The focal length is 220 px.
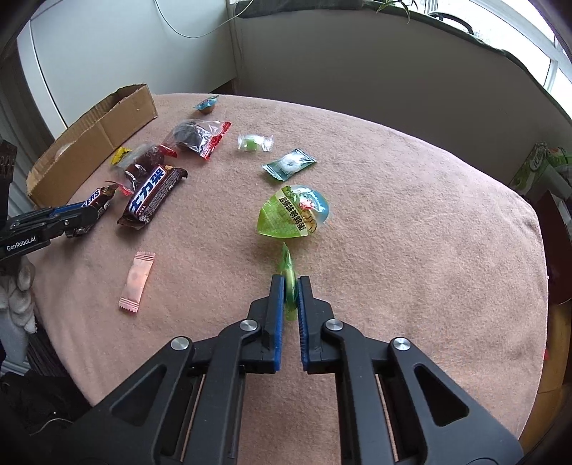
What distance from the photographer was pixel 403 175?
190 millimetres

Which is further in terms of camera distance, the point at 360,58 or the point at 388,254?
the point at 360,58

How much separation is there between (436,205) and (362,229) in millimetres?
85

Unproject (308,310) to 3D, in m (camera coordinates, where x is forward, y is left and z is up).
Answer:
(0.087, -0.009, -0.035)

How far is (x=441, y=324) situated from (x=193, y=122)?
0.303 meters

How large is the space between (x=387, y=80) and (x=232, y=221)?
628mm

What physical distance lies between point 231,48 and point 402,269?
34.01 inches

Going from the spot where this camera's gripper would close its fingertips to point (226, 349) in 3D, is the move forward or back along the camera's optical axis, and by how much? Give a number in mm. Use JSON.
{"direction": "back", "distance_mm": 67}

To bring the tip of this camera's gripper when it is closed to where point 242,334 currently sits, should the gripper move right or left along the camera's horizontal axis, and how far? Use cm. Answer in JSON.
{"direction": "left", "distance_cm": 1.7}

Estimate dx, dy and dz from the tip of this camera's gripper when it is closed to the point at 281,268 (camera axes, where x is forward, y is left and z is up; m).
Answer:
(0.007, 0.005, 0.010)

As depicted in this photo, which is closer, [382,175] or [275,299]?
[275,299]

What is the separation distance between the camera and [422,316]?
0.119m

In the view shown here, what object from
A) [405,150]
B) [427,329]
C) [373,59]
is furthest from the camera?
[373,59]

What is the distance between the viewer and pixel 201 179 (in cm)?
19.7

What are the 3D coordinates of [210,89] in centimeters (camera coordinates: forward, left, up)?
(62.9, 26.8, 47.9)

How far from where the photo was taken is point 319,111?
25.5 centimetres

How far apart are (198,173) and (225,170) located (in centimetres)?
2.9

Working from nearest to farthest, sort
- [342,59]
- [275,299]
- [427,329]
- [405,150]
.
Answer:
1. [275,299]
2. [427,329]
3. [405,150]
4. [342,59]

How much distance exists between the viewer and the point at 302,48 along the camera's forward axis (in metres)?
0.518

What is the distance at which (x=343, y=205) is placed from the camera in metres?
0.173

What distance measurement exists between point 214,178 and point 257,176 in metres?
0.042

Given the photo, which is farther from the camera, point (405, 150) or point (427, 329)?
point (405, 150)

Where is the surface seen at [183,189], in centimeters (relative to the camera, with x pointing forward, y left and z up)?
(19.2, 9.9, 3.5)

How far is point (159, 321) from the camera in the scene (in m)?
0.123

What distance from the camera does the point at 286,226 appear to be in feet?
0.477

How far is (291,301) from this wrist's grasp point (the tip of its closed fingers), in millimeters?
16

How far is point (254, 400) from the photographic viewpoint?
97mm
